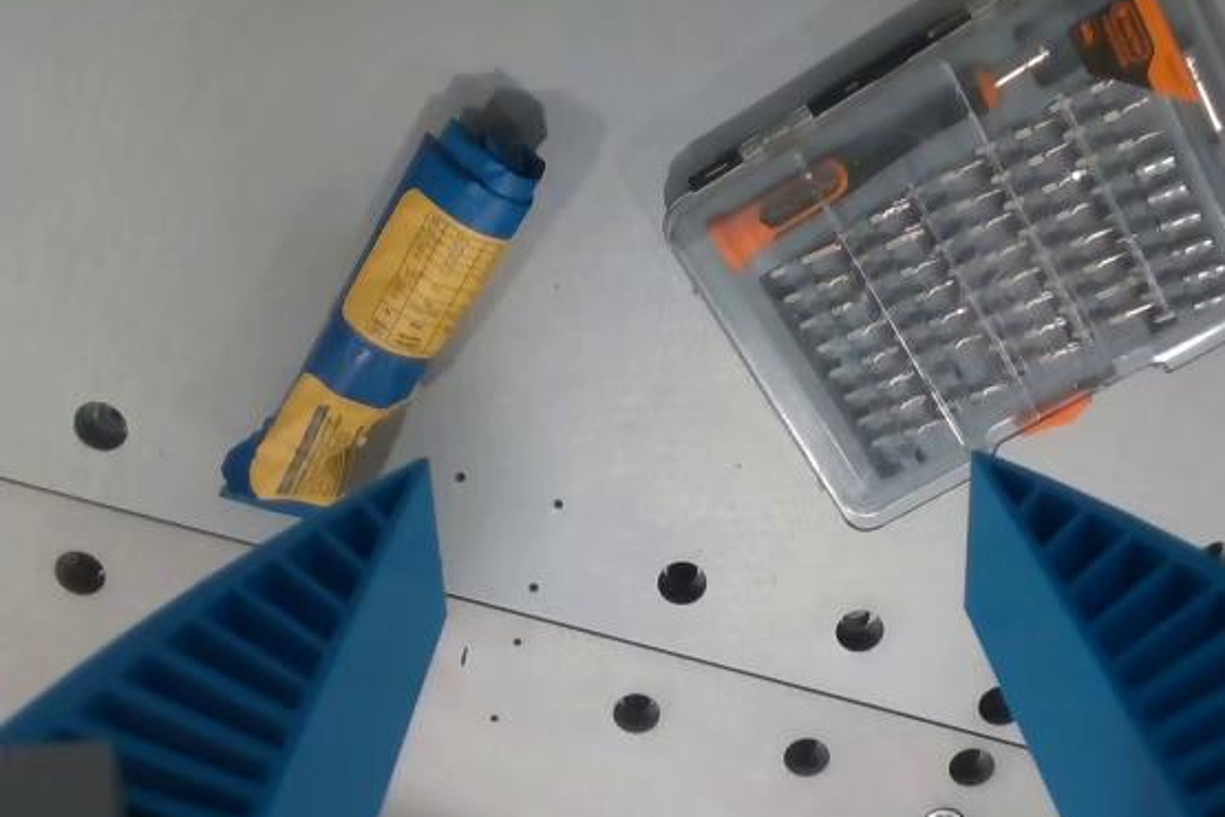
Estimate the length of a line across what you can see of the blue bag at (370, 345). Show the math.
True span: about 16.2 cm
Endpoints: (270, 508), (526, 93)
Span in pixels = sqrt((526 - 270)^2 + (508 - 93)^2) = 488 px
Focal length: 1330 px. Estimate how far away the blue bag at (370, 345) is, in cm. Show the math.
Depth = focal length * true span / span in pixels = 1330 * 16.2 / 488 = 44.2 cm
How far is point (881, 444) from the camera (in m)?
0.460
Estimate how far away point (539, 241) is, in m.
0.442
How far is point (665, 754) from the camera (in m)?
0.538
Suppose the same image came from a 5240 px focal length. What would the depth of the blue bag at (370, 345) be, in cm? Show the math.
Depth = focal length * true span / span in pixels = 5240 * 16.2 / 488 = 174.0 cm
